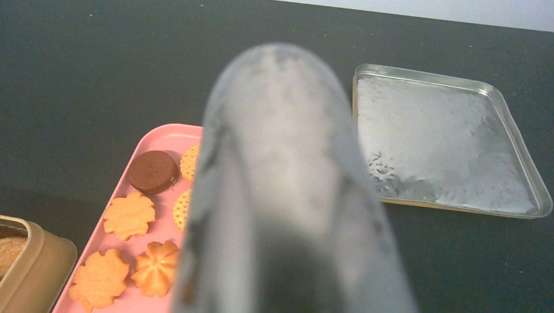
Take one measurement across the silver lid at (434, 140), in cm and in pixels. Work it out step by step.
Physical span: about 18.0 cm
Edges: (357, 131), (527, 151)
Apparent span = sqrt((527 - 357)^2 + (151 - 131)^2) = 171 px
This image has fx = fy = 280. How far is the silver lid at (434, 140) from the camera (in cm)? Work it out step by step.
Distance from the camera = focal length * physical span / apparent span = 280 * 18.0 / 171 = 29.5 cm
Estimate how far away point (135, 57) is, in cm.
38.3
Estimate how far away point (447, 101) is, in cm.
34.5
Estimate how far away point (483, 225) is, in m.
0.263
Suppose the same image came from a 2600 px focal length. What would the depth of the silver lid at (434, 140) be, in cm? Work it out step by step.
Distance from the camera = focal length * physical span / apparent span = 2600 * 18.0 / 171 = 273.7 cm
